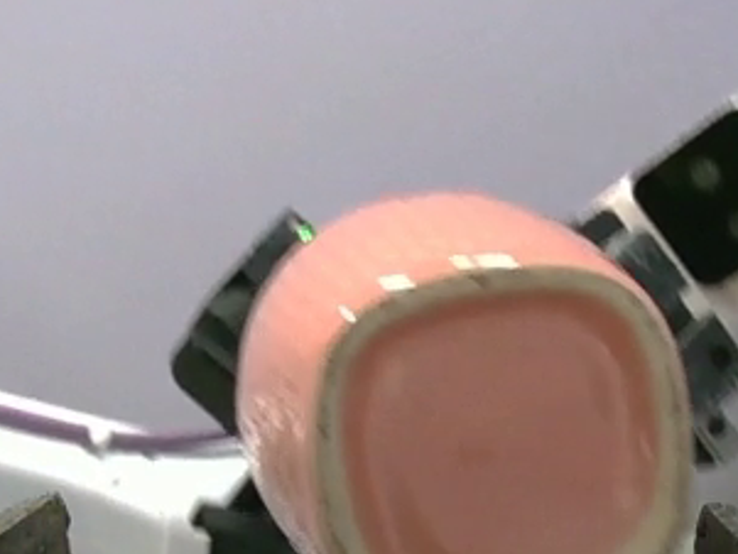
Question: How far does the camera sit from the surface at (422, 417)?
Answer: 11.4cm

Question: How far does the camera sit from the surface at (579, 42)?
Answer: 71.5cm

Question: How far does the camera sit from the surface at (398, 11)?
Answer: 70.4cm

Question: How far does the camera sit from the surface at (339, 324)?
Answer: 11.3cm

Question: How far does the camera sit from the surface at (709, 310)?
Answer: 30.5cm

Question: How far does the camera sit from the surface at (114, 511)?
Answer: 39.0cm

